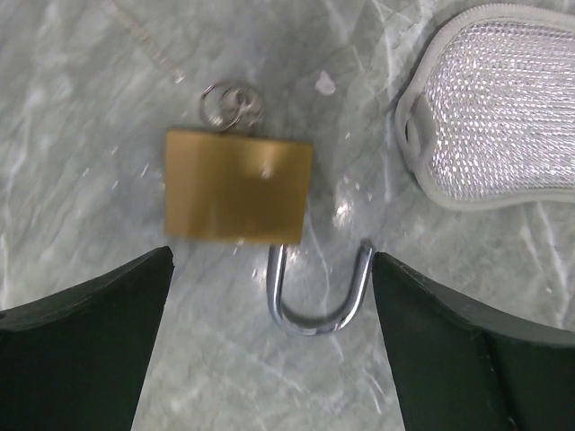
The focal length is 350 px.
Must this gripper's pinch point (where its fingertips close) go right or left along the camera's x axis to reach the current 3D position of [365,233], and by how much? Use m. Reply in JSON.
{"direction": "right", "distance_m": 0.049}

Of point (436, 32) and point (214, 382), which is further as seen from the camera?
point (214, 382)

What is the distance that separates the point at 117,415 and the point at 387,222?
0.489 ft

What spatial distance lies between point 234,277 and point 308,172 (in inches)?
2.85

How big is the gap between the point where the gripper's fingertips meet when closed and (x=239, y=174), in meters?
0.042

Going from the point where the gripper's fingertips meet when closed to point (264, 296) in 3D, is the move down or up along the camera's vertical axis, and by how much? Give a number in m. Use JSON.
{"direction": "down", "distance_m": 0.027}

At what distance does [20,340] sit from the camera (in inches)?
2.57

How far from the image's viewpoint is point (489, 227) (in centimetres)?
20.0

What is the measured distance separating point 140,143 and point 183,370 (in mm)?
134

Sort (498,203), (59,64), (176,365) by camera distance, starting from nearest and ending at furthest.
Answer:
(59,64), (498,203), (176,365)

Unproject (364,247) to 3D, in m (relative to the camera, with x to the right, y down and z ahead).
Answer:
(0.043, 0.016, 0.195)

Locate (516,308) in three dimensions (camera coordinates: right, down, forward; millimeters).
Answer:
(145, 57, 220)

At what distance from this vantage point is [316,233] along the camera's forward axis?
19.0 cm

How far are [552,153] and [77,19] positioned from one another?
22.9cm

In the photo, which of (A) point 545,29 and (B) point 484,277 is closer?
(A) point 545,29

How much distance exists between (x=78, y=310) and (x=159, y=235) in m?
0.100

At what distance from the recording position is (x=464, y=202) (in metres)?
0.179

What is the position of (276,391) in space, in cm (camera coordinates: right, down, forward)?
(-0.6, 11.0, 22.2)

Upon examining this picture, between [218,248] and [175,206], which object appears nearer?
[175,206]

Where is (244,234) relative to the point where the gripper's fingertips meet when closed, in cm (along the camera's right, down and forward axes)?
(-1.4, -1.0, 1.9)

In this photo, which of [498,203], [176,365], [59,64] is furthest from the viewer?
[176,365]

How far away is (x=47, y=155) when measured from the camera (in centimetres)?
16.4

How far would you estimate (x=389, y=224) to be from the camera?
0.193m

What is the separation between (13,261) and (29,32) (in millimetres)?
110

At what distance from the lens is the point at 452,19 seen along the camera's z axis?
0.507ft

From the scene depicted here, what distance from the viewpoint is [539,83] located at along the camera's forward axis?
161 mm

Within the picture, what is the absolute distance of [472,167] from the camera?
0.562ft
